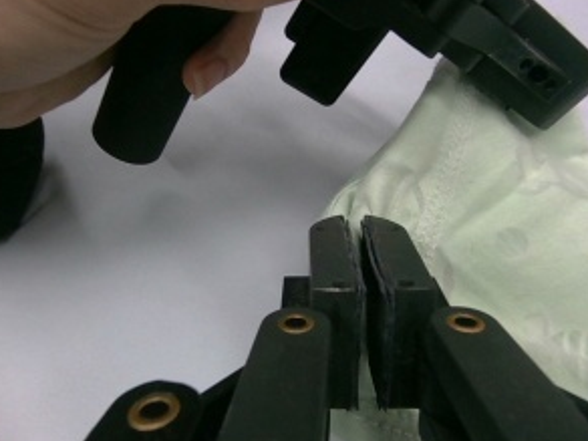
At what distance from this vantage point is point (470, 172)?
12.0 cm

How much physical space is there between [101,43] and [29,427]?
107 millimetres

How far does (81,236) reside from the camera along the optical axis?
16.5cm

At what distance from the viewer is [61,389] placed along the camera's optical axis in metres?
0.132

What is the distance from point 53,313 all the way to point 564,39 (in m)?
0.172

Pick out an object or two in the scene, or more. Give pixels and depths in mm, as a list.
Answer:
- cloth (532, 254): 121 mm

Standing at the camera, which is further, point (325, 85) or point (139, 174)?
point (139, 174)

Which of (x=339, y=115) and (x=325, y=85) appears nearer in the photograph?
(x=325, y=85)

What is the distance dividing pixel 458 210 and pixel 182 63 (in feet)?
0.289

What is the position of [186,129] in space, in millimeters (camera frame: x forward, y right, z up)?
(193, -47, 39)

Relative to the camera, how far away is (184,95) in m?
0.136

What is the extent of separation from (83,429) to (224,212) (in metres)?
0.080

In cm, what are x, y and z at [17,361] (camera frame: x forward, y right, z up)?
(13.8, -8.5, -4.4)

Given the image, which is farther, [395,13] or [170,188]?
[170,188]

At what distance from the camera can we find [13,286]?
15.5cm

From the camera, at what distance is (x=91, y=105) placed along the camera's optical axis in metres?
0.210

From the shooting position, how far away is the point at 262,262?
5.90 inches

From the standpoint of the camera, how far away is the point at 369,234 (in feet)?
0.309
